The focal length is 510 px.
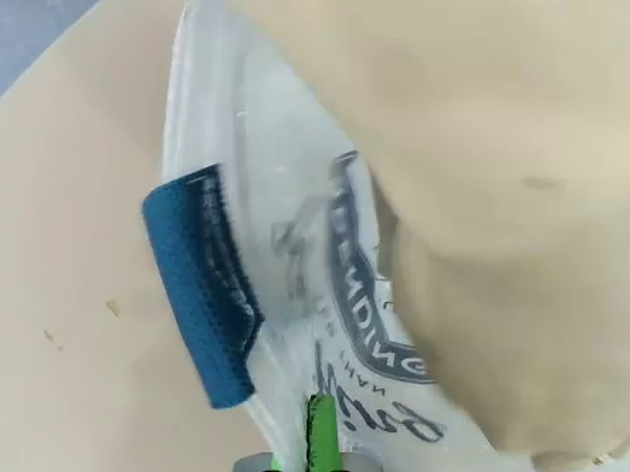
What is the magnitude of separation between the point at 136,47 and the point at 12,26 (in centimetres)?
119.6

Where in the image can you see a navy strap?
[203, 288]

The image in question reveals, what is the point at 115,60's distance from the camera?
34.3 centimetres

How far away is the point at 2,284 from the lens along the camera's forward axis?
1.132ft

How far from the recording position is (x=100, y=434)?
1.140 ft

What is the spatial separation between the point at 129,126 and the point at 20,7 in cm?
123.0

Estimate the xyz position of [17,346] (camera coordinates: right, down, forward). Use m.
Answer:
(-0.230, 0.082, 0.346)

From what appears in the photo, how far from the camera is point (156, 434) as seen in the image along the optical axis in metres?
0.349

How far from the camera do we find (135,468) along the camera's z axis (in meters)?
0.348

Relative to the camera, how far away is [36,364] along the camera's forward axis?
0.346m

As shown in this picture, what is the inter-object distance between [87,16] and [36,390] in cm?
28.9

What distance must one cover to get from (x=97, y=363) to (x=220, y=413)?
9.9 centimetres

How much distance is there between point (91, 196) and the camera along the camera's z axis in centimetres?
34.5

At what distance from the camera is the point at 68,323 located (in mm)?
347

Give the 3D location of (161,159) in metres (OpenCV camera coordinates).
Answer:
(-0.107, -0.054, 0.346)
